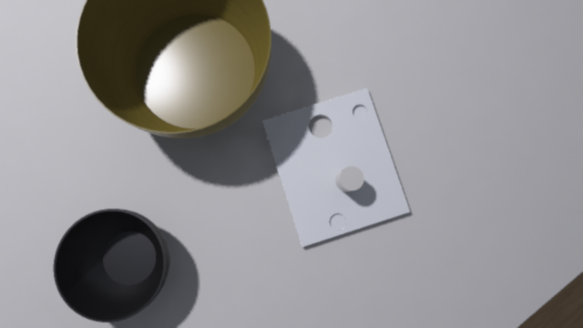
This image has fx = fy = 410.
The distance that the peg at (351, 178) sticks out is 4 cm.
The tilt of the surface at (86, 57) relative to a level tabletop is 88°.
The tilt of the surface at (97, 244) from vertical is 46°.
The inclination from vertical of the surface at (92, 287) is 35°.
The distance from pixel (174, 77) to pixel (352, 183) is 29 cm.
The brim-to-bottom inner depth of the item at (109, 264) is 6 cm.
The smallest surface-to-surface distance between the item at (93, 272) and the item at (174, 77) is 10 cm.
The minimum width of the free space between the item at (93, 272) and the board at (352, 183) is 16 cm.
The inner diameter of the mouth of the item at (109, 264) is 13 cm.
